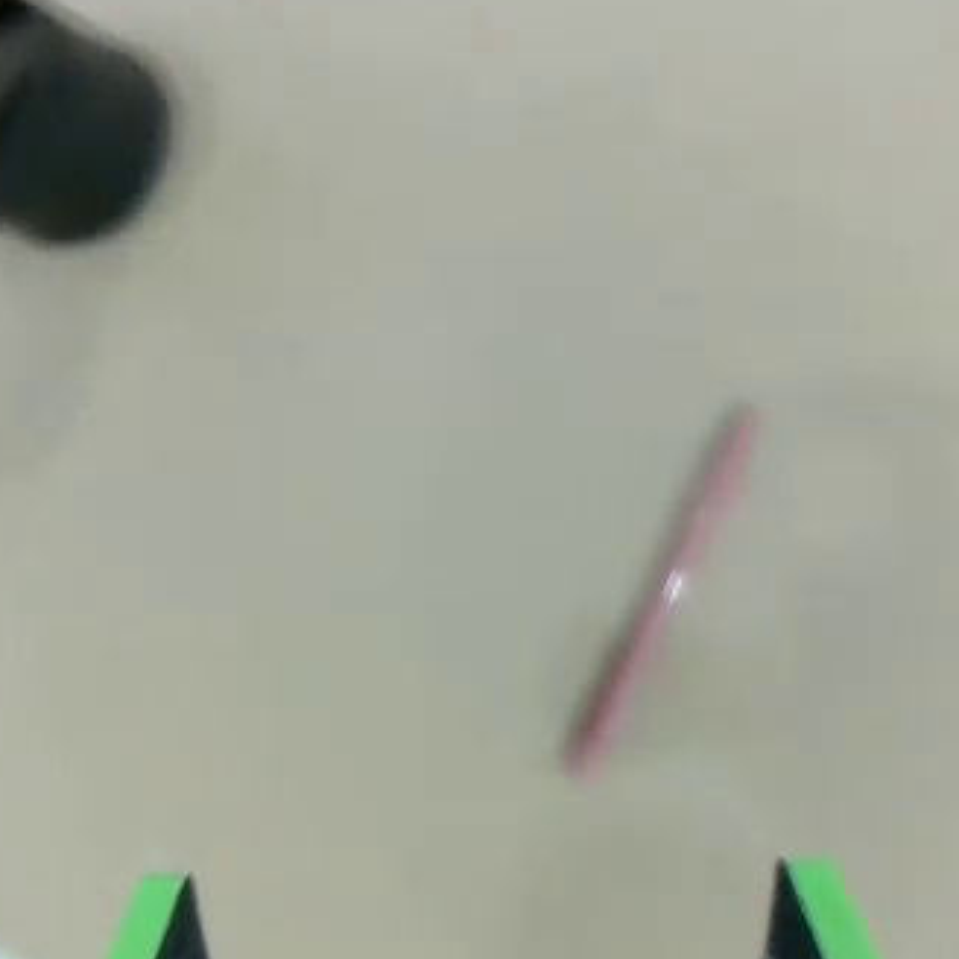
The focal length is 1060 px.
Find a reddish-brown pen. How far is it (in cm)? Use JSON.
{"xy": [714, 486], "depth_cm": 35.1}
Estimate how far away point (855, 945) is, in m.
0.11
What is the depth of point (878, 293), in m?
0.33
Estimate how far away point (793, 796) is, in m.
0.37
